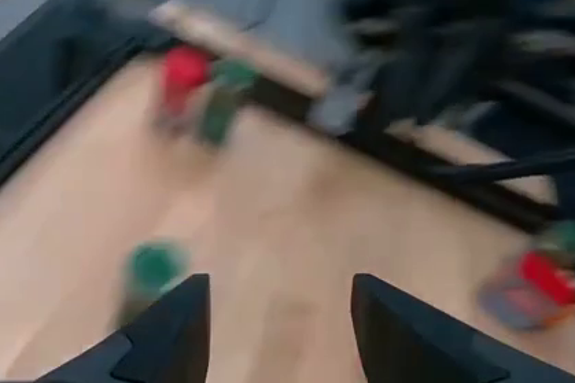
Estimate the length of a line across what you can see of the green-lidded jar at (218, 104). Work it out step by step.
Actual size ~ 10.5 cm
Edges: (202, 137), (239, 62)
Size in the image = sqrt((239 - 202)**2 + (137 - 62)**2) = 84 px
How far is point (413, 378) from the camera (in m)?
0.076
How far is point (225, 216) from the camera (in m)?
0.515
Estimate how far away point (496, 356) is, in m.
0.065
